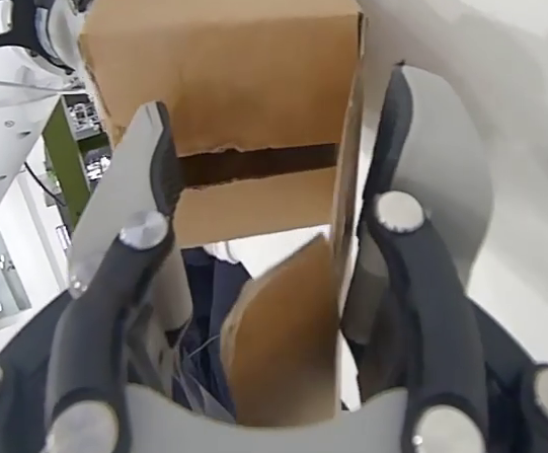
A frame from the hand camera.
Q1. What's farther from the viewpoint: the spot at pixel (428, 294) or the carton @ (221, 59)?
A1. The carton @ (221, 59)

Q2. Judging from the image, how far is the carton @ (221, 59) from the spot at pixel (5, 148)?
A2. 31.0 cm

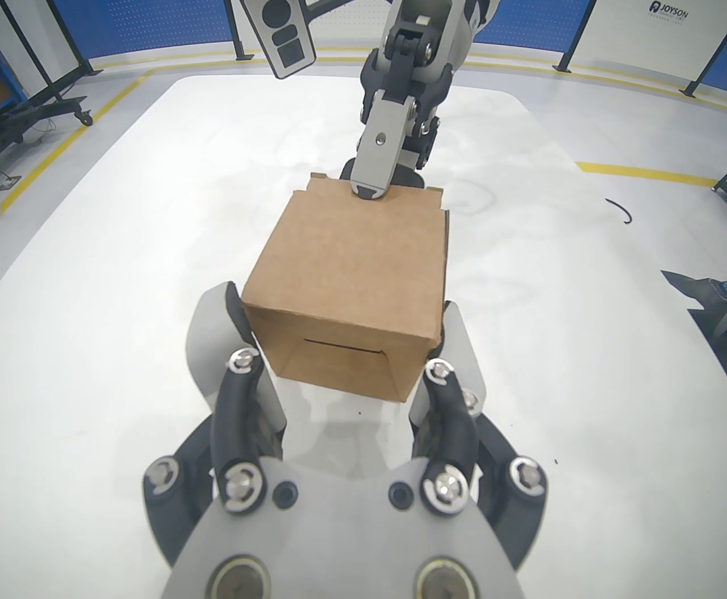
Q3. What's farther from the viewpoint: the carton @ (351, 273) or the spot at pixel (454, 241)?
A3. The spot at pixel (454, 241)

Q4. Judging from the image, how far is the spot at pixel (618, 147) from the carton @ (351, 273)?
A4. 239.4 cm

